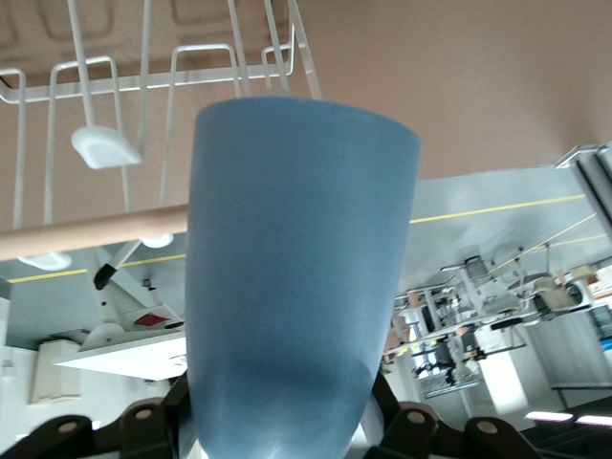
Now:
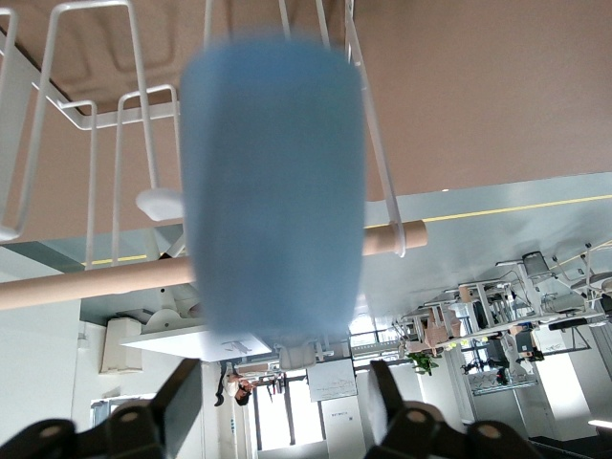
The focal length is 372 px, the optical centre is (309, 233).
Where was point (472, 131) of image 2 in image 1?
[411, 122]
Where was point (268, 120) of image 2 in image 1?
moved
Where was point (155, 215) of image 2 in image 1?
[93, 159]
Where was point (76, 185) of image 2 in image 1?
[3, 170]
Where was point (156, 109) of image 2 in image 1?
[95, 84]
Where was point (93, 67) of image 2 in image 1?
[21, 31]
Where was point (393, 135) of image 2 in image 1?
hidden
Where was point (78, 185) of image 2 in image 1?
[6, 170]
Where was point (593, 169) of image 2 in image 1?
[518, 165]
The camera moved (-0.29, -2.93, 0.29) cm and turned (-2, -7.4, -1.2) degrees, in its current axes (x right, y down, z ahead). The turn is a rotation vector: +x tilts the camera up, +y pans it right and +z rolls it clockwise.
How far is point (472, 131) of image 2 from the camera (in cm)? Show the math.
Same point in image 1: (411, 122)
Lens distortion: small
Without the rotation = (411, 122) rotated by (2, 7.4, 1.2) degrees = (469, 105)
Shift in y = 105 - 131 = -26 px
Pixels from centre = 105 - 233 = -128 px
Depth = (focal length * move down - pixels from centre * move ahead) / shift = (372 * (-2.93) - (-128) * 0.29) / (-26) = (-1089.96 - (-37.12)) / (-26) = -1052.84 / (-26) = 40.5 cm
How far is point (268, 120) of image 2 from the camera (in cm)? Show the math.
Same point in image 1: it moved, so can't triangulate
Depth by eye ≈ 11.4 cm
